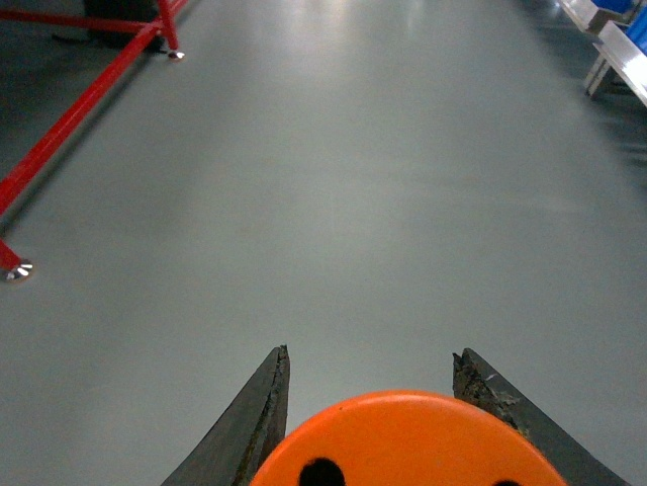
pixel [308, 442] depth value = 6.5 cm
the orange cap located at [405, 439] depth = 6.0 cm
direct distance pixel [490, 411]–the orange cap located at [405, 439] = 1.6 cm
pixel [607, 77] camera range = 205.0 cm
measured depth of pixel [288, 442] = 6.6 cm
